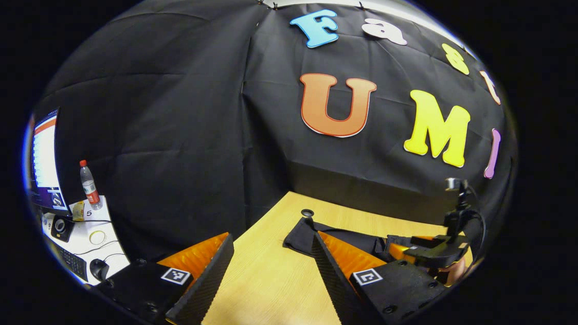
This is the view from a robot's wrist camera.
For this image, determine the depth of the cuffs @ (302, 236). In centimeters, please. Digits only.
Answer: 46.6
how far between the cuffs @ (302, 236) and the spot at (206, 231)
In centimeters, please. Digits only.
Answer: 47.1
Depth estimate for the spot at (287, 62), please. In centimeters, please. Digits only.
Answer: 60.8
